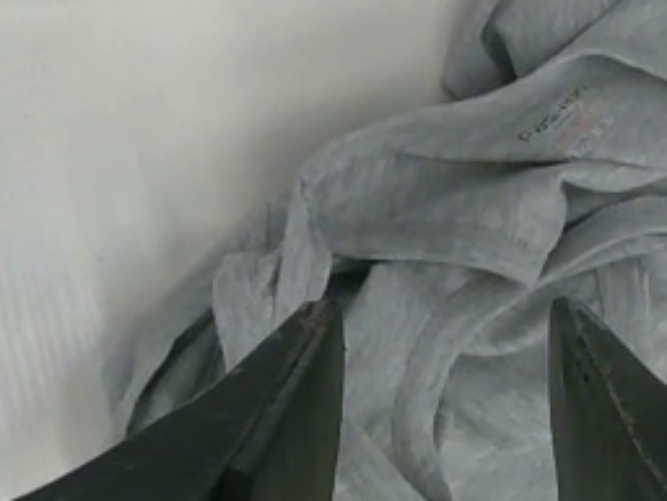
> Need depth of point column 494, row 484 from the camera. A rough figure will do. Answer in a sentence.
The range from the camera to point column 494, row 484 is 36 centimetres.
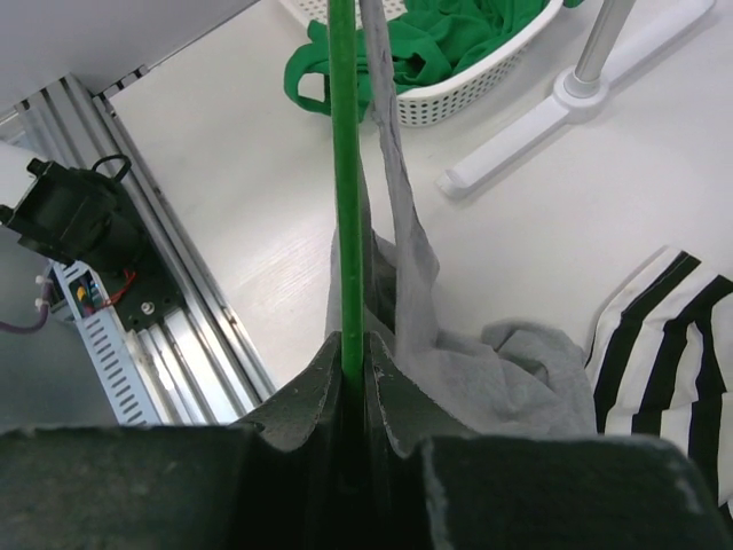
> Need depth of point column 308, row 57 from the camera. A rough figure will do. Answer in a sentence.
The range from the camera to point column 308, row 57 is 44 centimetres.
